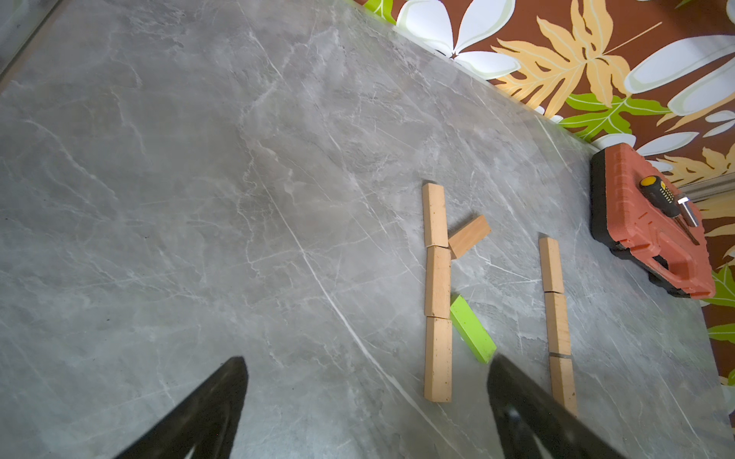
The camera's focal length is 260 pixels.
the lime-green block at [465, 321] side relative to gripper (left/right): right
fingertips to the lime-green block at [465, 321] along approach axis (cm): 15.7
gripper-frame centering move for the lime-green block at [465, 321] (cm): 11.5 to the right, then 13.8 down
